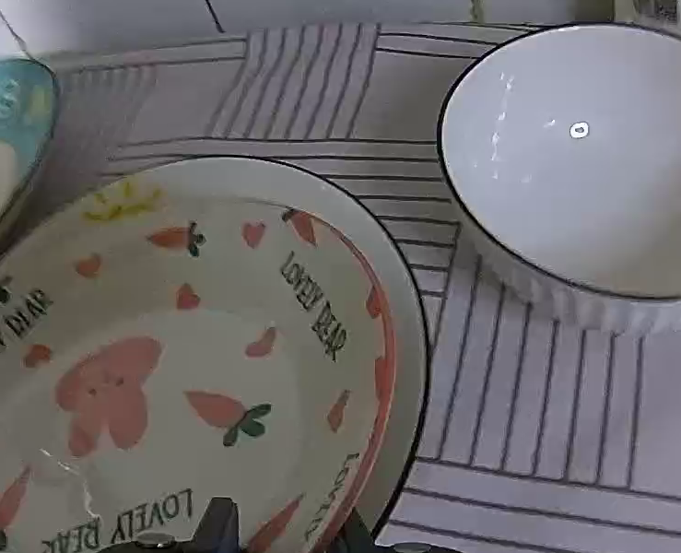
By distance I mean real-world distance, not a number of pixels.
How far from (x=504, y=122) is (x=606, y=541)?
0.142 meters

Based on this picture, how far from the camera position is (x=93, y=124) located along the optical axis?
36.9 centimetres

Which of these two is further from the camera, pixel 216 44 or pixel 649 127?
pixel 216 44

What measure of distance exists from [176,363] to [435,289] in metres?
0.098

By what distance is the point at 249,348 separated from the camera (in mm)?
206

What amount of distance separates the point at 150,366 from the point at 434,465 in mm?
98

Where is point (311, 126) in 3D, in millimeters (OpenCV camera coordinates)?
(-13, -71, 321)

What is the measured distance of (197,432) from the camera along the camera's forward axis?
7.61 inches

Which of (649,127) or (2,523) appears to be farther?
(649,127)

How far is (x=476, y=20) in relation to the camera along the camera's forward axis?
1.141 ft

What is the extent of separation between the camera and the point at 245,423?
0.189 metres

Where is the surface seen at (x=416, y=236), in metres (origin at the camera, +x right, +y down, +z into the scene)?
(0.030, -0.016, 0.268)

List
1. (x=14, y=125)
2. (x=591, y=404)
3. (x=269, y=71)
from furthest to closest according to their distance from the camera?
(x=14, y=125) > (x=269, y=71) > (x=591, y=404)

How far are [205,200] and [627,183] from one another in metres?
0.153

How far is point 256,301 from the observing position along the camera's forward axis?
214mm

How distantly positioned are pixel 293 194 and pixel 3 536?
0.467ft

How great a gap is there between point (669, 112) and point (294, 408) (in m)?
0.171

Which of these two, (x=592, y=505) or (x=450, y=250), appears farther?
(x=450, y=250)

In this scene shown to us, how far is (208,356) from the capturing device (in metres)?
0.212

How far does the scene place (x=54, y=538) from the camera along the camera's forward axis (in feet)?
0.593

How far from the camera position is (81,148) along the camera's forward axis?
36.0 centimetres

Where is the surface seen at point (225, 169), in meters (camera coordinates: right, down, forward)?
(-0.039, -0.037, 0.232)

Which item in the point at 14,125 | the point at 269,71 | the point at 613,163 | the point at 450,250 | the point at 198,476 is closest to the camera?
the point at 198,476
